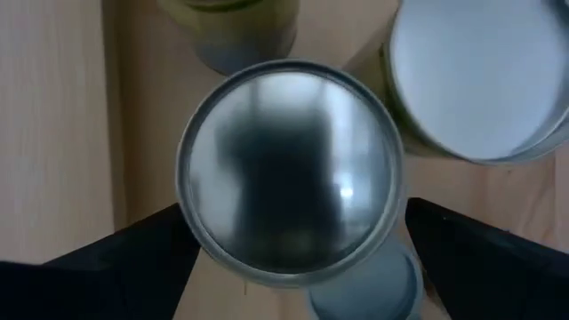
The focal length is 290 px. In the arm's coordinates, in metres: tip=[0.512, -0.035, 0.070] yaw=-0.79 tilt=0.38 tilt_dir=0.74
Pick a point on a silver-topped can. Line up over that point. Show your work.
Silver-topped can: at (289, 169)
Spot straight below the gripper: (312, 213)
Offset right in the image ≈ -0.009 m
Offset up in the image ≈ 0.016 m
Image right, in the arm's axes = (cos(yaw), sin(yaw)) = (cos(-0.79), sin(-0.79)) = (0.704, -0.710)
Image up, in the arm's axes = (-sin(yaw), cos(yaw)) = (0.710, 0.704)
Move = offset right * image right + offset up * image up = -0.009 * (0.704, -0.710) + 0.016 * (0.710, 0.704) = (0.005, 0.018) m
New position = tip + move = (0.512, -0.035) + (0.005, 0.018) = (0.517, -0.017) m
Length of the move = sqrt(0.005^2 + 0.018^2) = 0.019 m
Lined up already (within 0.02 m)? 0.019 < 0.02, so yes
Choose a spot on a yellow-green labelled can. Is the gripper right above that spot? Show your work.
Yellow-green labelled can: at (240, 26)
Spot straight below the gripper: (312, 213)
Offset right in the image ≈ -0.027 m
Offset up in the image ≈ 0.069 m
Image right, in the arm's axes = (cos(yaw), sin(yaw)) = (cos(-0.79), sin(-0.79)) = (0.704, -0.710)
Image up, in the arm's axes = (-sin(yaw), cos(yaw)) = (0.710, 0.704)
Move = offset right * image right + offset up * image up = -0.027 * (0.704, -0.710) + 0.069 * (0.710, 0.704) = (0.030, 0.068) m
New position = tip + move = (0.512, -0.035) + (0.030, 0.068) = (0.542, 0.033) m
Length of the move = sqrt(0.030^2 + 0.068^2) = 0.074 m
Lined up (within 0.02 m)? 0.074 >= 0.02, so no
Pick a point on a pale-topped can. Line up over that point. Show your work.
Pale-topped can: at (481, 80)
Spot straight below the gripper: (312, 213)
Offset right in the image ≈ 0.044 m
Offset up in the image ≈ 0.041 m
Image right, in the arm's axes = (cos(yaw), sin(yaw)) = (cos(-0.79), sin(-0.79)) = (0.704, -0.710)
Image up, in the arm's axes = (-sin(yaw), cos(yaw)) = (0.710, 0.704)
Move = offset right * image right + offset up * image up = 0.044 * (0.704, -0.710) + 0.041 * (0.710, 0.704) = (0.060, -0.002) m
New position = tip + move = (0.512, -0.035) + (0.060, -0.002) = (0.572, -0.037) m
Length of the move = sqrt(0.060^2 + (-0.002)^2) = 0.060 m
Lined up already (within 0.02 m)? 0.060 >= 0.02, so no
